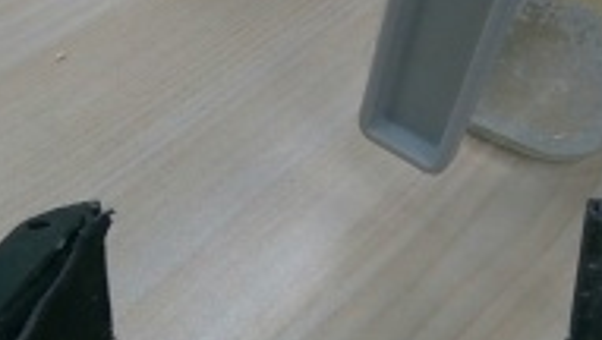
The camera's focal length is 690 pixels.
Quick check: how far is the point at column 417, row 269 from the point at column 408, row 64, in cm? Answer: 4.8 centimeters.
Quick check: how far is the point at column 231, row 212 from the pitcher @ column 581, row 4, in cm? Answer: 8.9 centimeters.
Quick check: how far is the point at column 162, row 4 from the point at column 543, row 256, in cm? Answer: 13.2 centimeters.
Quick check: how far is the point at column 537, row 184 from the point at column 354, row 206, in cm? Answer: 4.9 centimeters.
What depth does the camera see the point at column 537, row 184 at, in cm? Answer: 17.6 centimeters.
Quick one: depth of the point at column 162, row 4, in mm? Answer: 210 millimeters.
